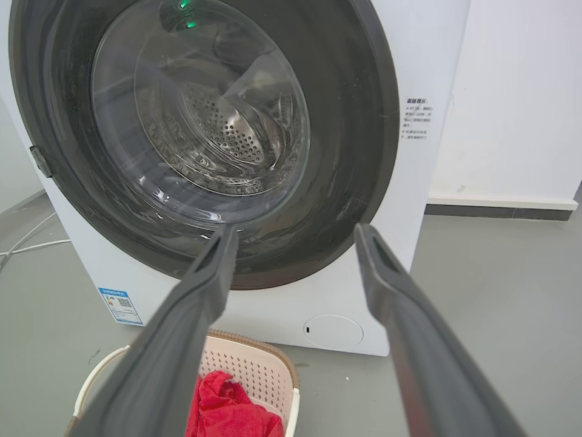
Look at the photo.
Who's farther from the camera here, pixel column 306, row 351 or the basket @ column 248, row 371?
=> pixel column 306, row 351
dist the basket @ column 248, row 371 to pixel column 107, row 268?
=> roughly 34.2cm
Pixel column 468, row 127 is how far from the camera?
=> roughly 88.2cm
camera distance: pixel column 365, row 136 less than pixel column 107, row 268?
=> yes
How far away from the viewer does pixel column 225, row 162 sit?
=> roughly 47.1cm
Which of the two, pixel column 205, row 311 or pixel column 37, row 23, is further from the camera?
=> pixel column 37, row 23
